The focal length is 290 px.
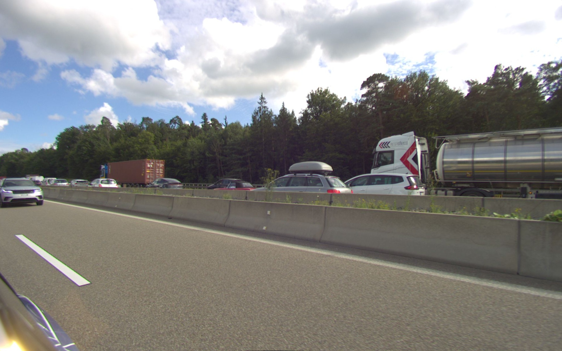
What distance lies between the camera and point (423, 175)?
12.1 m

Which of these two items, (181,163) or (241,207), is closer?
(241,207)

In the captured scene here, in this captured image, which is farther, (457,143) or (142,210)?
(457,143)

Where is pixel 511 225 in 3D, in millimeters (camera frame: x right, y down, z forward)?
(3652, 767, 4541)

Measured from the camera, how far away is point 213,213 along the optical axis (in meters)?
9.54

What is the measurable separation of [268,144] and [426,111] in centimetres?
3324

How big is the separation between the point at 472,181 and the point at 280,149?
5296 centimetres

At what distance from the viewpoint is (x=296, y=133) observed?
69.7m

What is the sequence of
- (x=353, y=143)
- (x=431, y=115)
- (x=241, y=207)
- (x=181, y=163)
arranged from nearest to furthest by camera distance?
(x=241, y=207) < (x=431, y=115) < (x=353, y=143) < (x=181, y=163)

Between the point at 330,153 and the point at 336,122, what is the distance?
6625 millimetres

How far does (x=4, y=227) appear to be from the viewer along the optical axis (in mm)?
9639

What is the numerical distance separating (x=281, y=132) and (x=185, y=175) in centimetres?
3142

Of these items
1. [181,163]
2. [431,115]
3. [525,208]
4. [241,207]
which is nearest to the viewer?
[525,208]

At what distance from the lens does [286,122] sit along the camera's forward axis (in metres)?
63.4

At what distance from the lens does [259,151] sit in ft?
219

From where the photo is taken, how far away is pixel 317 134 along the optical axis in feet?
193

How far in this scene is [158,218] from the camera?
1125cm

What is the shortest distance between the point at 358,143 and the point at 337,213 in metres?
50.8

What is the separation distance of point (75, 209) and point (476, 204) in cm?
1733

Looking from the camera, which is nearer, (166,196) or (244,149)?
(166,196)

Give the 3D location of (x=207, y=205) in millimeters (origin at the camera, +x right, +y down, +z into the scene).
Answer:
(-2341, 1020, 9853)

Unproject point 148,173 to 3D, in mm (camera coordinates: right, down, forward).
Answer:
(-15481, -140, 35185)

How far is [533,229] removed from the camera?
4.36 m
